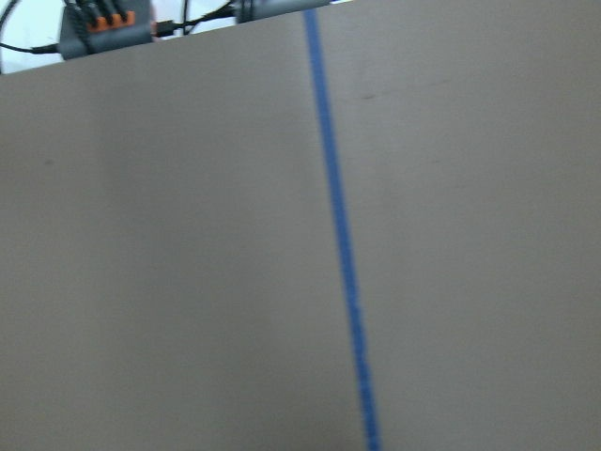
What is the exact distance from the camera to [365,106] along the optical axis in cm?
32.7

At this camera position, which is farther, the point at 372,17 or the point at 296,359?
the point at 372,17

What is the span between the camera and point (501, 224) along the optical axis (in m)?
0.314

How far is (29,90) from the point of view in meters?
0.340

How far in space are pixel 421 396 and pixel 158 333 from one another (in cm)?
19.4

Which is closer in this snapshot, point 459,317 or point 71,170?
point 459,317

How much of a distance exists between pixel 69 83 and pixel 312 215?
8.55 inches

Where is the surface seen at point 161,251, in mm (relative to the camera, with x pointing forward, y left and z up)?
(324, 105, -20)

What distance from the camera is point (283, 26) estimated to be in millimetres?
335

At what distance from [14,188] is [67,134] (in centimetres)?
5.8

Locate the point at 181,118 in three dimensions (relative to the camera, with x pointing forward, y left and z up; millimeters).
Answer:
(332, 92, 80)

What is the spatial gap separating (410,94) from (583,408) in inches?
10.04

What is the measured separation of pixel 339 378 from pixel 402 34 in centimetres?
26.0

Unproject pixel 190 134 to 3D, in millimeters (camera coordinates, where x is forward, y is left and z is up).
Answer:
(331, 85, 68)

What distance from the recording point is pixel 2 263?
1.077ft

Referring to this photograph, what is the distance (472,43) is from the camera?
32.8cm

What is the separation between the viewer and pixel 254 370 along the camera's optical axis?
313 millimetres

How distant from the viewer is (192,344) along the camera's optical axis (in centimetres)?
31.7

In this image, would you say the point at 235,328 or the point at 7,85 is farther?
the point at 7,85

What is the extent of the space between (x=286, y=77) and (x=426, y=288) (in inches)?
7.44

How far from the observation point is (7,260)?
32.8 centimetres
